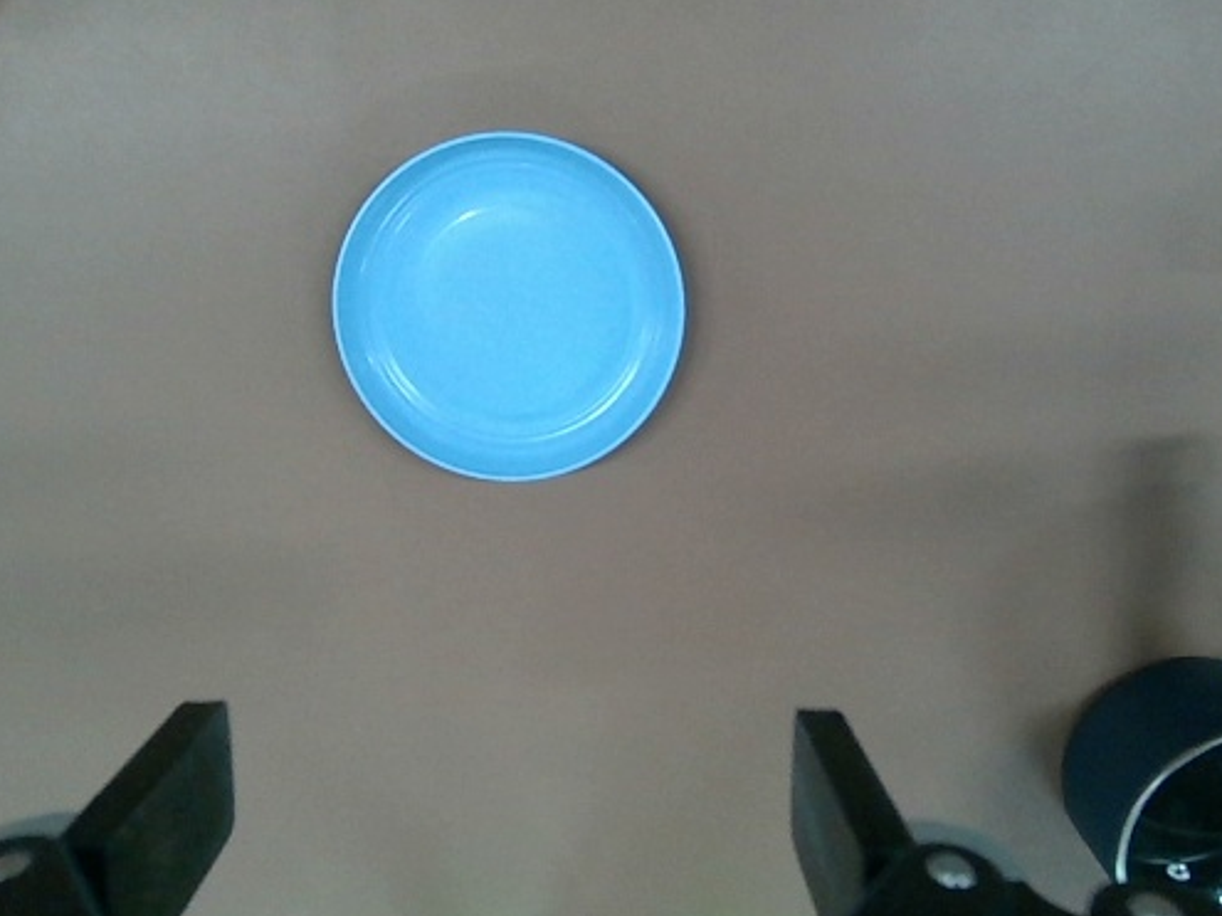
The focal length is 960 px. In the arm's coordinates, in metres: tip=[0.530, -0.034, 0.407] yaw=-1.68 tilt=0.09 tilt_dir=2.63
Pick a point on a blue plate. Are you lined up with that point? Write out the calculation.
Blue plate: at (509, 307)
Spot straight below the gripper: (582, 349)
Gap right in the picture ≈ -0.042 m
Gap up in the picture ≈ 0.026 m
Picture right, in the arm's axes = (cos(yaw), sin(yaw)) = (cos(-1.68), sin(-1.68)) = (-0.109, -0.994)
Picture up, in the arm's axes = (-sin(yaw), cos(yaw)) = (0.994, -0.109)
Move = gap right × picture right + gap up × picture up = -0.042 × (-0.109, -0.994) + 0.026 × (0.994, -0.109) = (0.030, 0.039) m
New position = tip + move = (0.530, -0.034) + (0.030, 0.039) = (0.560, 0.005) m
Length of the move = √(0.030² + 0.039²) = 0.049 m
Lined up (within 0.02 m)? 0.049 ≥ 0.02, so no
